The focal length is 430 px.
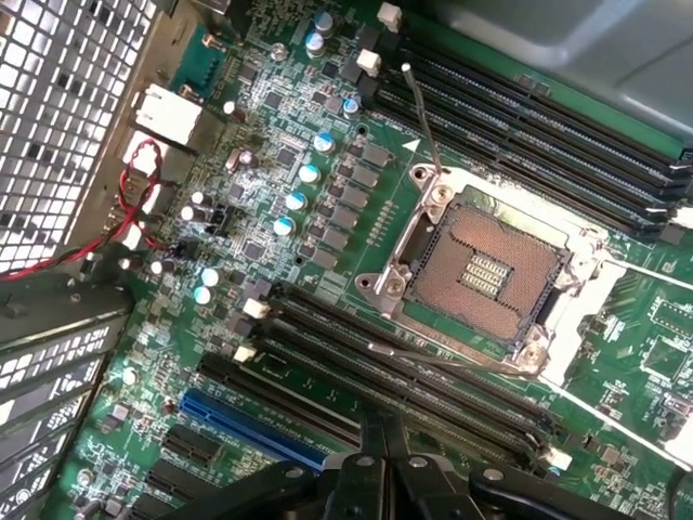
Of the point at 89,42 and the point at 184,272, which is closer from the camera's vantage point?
the point at 89,42

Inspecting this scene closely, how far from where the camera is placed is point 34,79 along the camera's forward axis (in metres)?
0.124

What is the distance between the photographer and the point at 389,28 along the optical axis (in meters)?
0.180

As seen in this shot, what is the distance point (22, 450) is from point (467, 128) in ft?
0.770

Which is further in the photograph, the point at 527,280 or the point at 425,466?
the point at 527,280

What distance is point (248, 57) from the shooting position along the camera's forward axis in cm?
19.6

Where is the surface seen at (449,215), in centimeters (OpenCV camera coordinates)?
(4.7, -2.3, 19.3)

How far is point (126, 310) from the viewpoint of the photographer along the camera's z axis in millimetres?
203

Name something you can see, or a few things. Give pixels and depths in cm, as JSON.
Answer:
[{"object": "square metal processor socket", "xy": [484, 265], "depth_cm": 19.6}, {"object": "green motherboard", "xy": [326, 142], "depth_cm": 18.8}]

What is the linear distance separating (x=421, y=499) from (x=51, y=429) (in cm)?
18.3

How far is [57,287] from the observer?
0.585 feet

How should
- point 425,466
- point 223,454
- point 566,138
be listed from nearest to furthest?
point 425,466
point 566,138
point 223,454

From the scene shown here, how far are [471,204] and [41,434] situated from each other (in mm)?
217

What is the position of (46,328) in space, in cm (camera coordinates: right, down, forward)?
(-11.0, 2.3, 15.4)

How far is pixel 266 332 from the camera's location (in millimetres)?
196

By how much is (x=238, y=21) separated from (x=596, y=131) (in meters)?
0.163

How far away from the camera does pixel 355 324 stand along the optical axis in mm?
196

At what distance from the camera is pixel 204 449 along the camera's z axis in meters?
0.205
